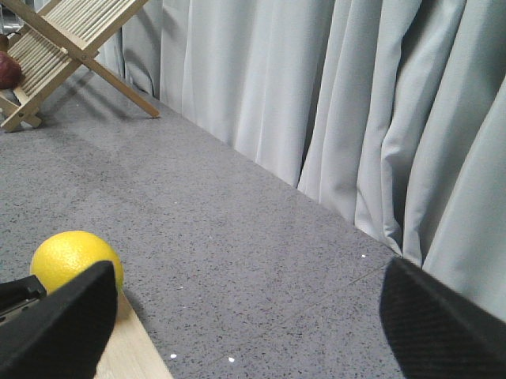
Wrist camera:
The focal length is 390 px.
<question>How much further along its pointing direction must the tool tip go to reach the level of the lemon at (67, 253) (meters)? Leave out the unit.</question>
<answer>0.183</answer>
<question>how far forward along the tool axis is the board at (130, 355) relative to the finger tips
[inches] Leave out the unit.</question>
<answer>5.7</answer>
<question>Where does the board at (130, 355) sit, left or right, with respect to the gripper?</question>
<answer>left</answer>
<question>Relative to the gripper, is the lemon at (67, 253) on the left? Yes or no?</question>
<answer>Yes.</answer>
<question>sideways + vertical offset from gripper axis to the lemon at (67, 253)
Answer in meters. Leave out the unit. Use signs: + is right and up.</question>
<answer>[-0.153, -0.097]</answer>
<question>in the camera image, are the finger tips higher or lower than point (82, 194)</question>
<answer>Lower.</answer>
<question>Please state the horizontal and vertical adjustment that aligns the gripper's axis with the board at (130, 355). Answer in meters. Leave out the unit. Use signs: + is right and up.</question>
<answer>[-0.098, -0.169]</answer>
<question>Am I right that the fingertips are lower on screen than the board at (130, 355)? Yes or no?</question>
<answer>No.</answer>
